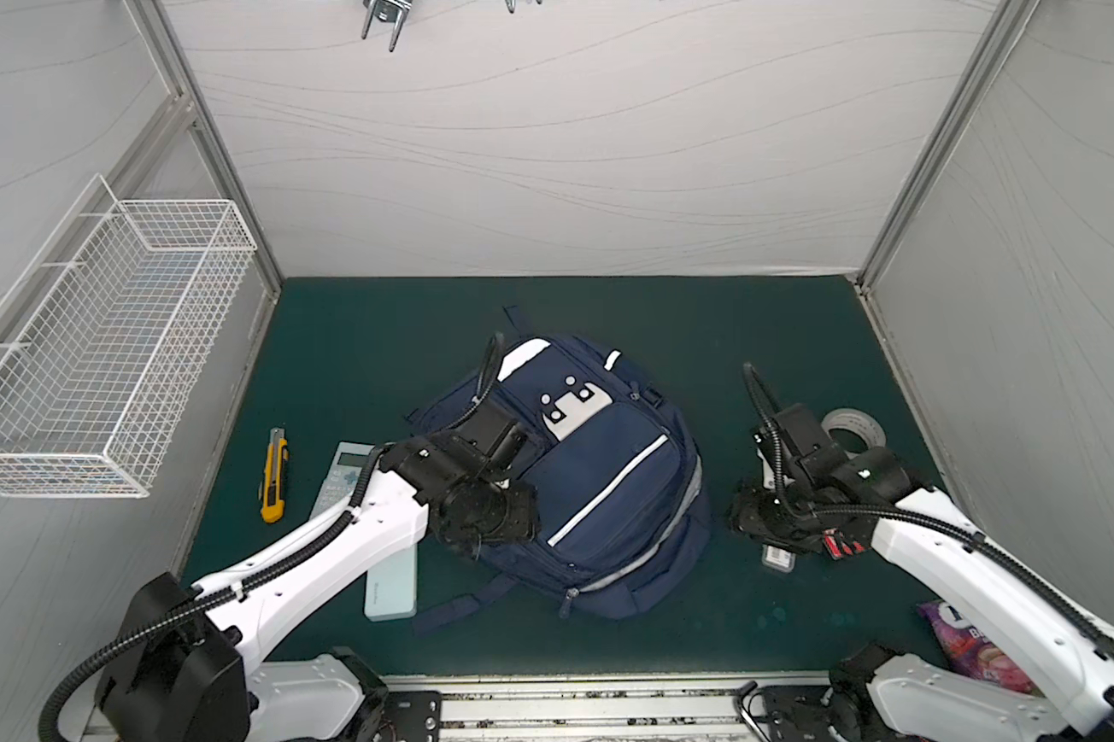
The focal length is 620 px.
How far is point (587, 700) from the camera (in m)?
0.78
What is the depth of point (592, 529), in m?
0.85
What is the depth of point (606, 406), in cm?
96.9
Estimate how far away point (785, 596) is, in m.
0.87
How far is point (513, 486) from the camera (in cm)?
73.1
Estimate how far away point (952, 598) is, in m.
0.51
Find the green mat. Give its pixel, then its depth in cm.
(311, 328), 120.2 cm
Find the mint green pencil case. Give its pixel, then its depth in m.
(392, 585), 0.839 m
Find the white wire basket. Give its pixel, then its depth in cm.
(143, 291), 78.0 cm
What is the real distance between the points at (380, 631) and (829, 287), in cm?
102.5
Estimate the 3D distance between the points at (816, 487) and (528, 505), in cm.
30.7
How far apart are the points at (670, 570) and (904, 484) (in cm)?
35.4
